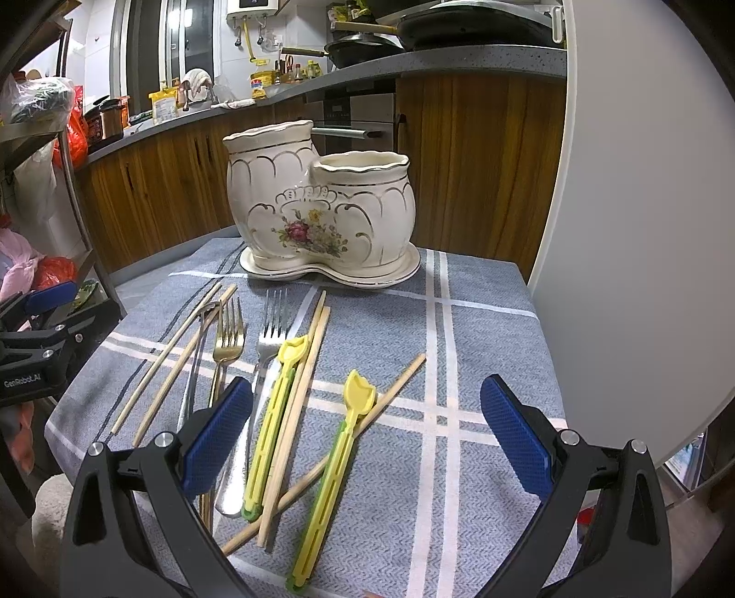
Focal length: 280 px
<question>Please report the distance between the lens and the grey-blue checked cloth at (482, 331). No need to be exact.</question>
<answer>22 cm from the camera.</answer>
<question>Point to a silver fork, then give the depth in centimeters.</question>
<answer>(271, 336), 22 cm</answer>
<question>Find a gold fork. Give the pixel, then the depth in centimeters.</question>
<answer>(227, 336), 22 cm</answer>
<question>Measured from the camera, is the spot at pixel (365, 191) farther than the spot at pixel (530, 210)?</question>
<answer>no</answer>
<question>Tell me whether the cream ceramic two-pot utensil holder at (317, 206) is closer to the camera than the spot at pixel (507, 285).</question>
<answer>yes</answer>
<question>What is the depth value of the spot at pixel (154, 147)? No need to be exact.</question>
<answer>Depth: 96 cm.</answer>
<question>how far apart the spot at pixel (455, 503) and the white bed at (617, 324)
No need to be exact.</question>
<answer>This photo doesn't show any white bed.</answer>
